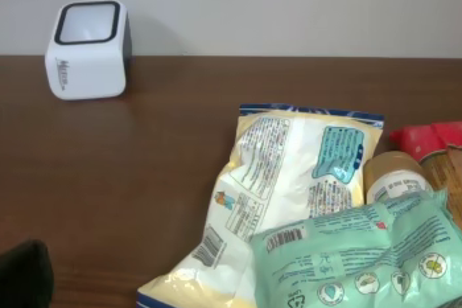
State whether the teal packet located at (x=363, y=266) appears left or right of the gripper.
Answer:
right
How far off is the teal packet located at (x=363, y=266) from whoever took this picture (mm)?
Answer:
223
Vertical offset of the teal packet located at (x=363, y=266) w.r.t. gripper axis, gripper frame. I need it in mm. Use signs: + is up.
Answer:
-97
